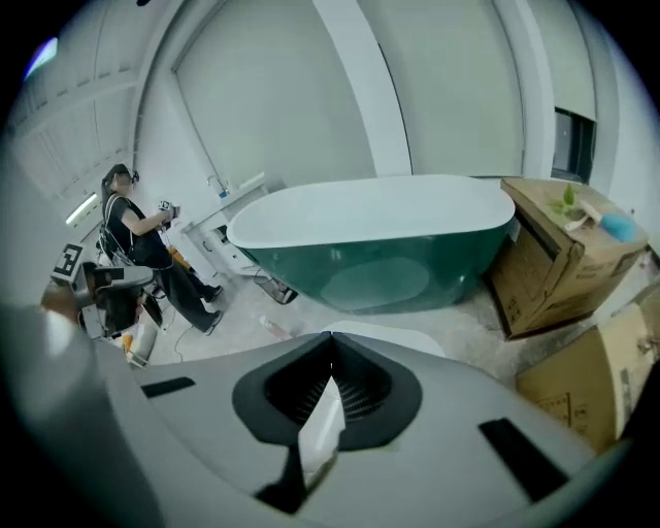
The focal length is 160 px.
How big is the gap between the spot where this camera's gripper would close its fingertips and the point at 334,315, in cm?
86.5

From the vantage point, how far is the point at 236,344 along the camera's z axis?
36.57 inches

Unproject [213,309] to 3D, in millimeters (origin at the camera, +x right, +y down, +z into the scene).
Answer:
(-1197, 520, 1305)

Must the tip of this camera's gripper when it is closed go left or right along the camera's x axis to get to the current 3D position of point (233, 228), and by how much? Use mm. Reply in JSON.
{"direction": "left", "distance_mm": 477}

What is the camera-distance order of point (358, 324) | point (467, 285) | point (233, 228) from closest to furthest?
point (467, 285), point (233, 228), point (358, 324)

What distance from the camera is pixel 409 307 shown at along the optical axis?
0.736 meters

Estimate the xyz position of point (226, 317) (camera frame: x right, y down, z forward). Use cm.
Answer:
(-94.3, 52.1, 117.6)

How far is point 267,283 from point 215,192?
3.628 feet

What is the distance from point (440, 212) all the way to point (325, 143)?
89.0cm

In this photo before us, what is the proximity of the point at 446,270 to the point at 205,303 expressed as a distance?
2.116 meters

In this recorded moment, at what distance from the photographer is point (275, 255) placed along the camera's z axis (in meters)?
0.527

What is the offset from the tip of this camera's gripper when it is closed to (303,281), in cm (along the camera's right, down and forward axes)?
(-11.5, 4.1, 52.9)

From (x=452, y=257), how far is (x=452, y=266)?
5.2 centimetres

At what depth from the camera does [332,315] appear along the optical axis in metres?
0.924

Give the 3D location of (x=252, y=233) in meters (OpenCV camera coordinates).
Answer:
(-0.418, -0.128, 0.748)

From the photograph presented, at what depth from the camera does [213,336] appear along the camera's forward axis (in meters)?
1.039

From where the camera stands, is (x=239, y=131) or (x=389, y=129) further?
(x=239, y=131)

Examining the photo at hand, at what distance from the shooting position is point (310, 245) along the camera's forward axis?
473 mm

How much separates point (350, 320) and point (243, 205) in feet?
3.346

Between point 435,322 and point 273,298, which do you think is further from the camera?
point 273,298

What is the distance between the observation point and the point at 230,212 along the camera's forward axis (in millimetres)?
877

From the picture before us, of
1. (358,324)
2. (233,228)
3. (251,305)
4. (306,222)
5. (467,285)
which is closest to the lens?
(467,285)

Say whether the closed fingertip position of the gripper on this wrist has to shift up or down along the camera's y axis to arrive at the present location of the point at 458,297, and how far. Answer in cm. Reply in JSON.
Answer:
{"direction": "down", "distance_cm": 14.1}

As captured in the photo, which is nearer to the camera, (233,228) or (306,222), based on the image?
(233,228)

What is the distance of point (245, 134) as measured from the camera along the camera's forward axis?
3.380 feet

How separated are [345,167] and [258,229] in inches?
29.70

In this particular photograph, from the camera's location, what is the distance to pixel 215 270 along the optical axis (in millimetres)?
1863
